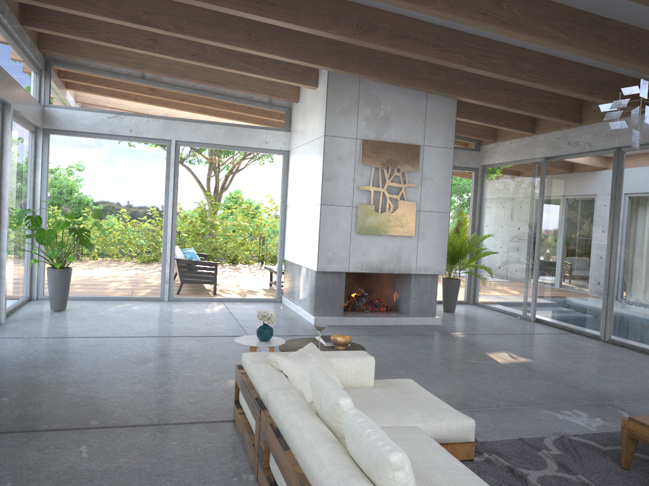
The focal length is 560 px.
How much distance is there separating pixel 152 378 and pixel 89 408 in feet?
2.80

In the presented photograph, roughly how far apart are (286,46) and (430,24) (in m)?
1.81

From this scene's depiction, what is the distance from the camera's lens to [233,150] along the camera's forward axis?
379 inches

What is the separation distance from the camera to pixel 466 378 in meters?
5.61

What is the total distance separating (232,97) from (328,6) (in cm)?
393

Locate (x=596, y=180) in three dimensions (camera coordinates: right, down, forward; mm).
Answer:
(4004, -920, 8287)

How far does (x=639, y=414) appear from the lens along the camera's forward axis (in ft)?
15.6

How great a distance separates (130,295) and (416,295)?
183 inches

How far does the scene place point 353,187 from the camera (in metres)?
8.03

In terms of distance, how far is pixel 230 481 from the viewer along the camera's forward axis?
3.16 metres

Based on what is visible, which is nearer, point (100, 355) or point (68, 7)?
point (100, 355)

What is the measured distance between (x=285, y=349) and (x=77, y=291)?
582cm

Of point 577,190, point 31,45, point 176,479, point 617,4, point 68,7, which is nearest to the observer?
point 176,479

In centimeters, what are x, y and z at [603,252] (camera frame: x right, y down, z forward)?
(402, 13, 809)

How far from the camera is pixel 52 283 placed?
783 cm

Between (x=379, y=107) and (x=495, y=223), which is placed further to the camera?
(x=495, y=223)

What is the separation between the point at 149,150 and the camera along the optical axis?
9236 mm

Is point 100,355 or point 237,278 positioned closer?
point 100,355

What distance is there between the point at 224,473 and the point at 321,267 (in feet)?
15.9

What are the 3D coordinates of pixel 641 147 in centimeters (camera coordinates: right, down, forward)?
(425, -128, 752)

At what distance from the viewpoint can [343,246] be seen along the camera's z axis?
803 centimetres

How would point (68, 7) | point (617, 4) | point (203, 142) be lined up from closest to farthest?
1. point (617, 4)
2. point (68, 7)
3. point (203, 142)

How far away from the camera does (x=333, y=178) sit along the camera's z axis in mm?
7930
